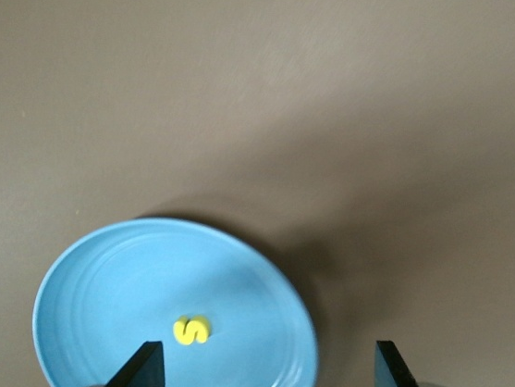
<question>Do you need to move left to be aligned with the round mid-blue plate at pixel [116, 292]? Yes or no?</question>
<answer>yes</answer>
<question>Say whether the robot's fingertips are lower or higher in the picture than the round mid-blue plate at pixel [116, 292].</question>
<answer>lower</answer>
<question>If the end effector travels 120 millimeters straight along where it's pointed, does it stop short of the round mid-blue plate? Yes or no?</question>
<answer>no</answer>
